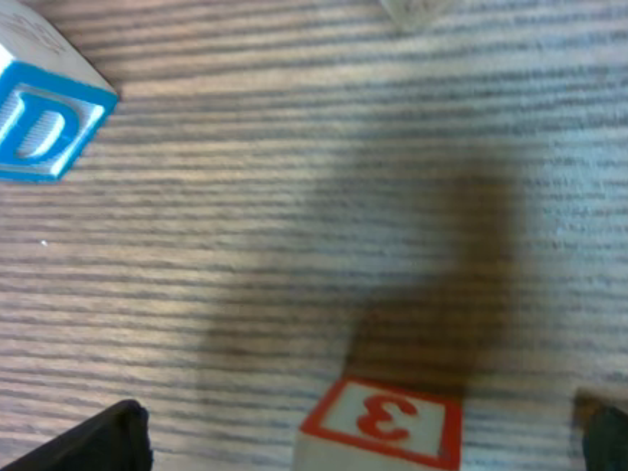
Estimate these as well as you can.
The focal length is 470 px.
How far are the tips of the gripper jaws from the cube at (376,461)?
14 millimeters.

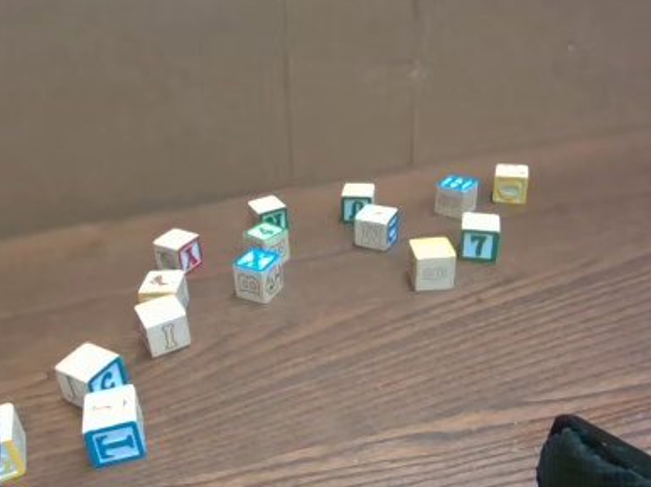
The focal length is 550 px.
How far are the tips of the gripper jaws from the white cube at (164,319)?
295 millimeters.

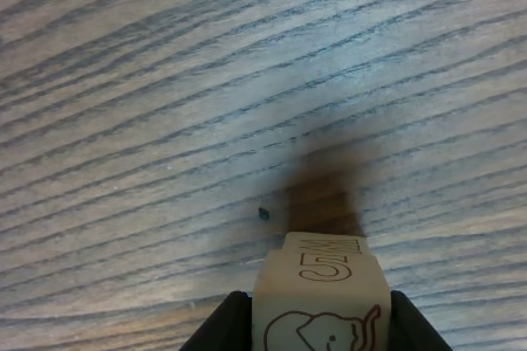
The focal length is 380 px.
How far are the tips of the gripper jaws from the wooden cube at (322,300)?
12 millimeters.

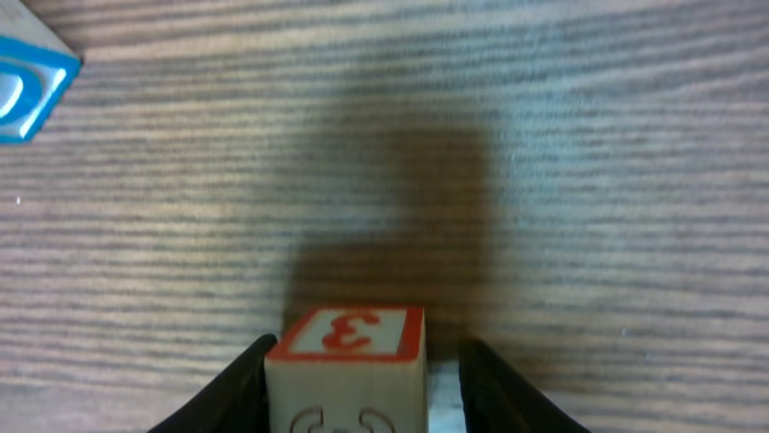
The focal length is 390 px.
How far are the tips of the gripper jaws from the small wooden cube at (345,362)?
26 millimeters.

